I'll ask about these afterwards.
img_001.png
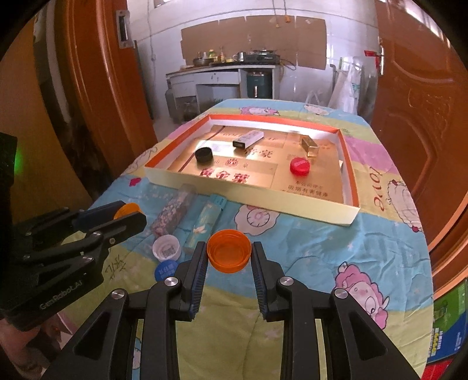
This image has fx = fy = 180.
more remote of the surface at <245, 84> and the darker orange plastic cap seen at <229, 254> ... the surface at <245, 84>
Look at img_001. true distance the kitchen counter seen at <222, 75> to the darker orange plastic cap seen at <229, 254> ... 1.81 m
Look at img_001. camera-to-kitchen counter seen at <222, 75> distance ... 1.43 m
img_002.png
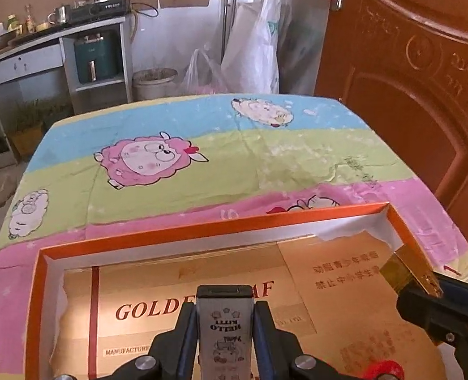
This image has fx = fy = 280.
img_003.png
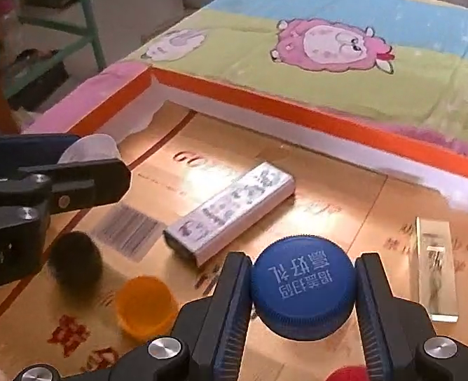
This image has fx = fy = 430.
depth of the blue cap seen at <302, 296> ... 0.11 m
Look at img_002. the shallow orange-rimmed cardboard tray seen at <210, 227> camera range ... 0.19 m
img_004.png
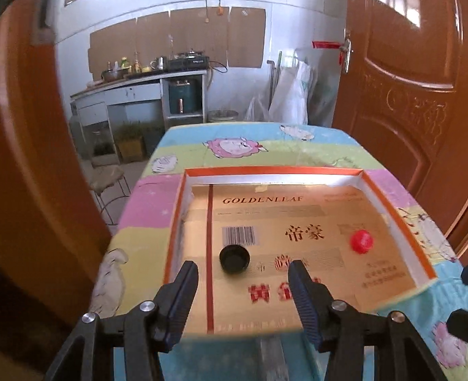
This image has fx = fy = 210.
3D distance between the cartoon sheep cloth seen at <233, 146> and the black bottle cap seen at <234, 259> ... 0.29 m
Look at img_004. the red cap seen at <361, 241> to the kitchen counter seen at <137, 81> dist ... 1.70 m
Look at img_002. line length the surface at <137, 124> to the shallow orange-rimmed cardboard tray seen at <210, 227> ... 0.25 m
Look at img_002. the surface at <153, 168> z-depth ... 0.29 m
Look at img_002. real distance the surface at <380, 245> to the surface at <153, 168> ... 0.24 m
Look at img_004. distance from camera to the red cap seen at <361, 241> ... 0.21 m
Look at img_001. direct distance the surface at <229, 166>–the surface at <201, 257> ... 0.19 m
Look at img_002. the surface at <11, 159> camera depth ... 1.34 m
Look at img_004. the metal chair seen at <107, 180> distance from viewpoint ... 1.02 m
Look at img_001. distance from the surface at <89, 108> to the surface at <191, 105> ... 1.93 m
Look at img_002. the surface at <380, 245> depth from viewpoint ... 0.22 m
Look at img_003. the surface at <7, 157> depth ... 0.17 m
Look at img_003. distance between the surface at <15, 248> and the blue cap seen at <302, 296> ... 0.08 m
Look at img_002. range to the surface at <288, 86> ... 1.43 m
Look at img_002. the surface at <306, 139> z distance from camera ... 0.36 m
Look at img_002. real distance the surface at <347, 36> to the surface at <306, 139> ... 0.62 m
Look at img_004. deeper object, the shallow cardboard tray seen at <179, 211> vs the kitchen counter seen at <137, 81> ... the kitchen counter
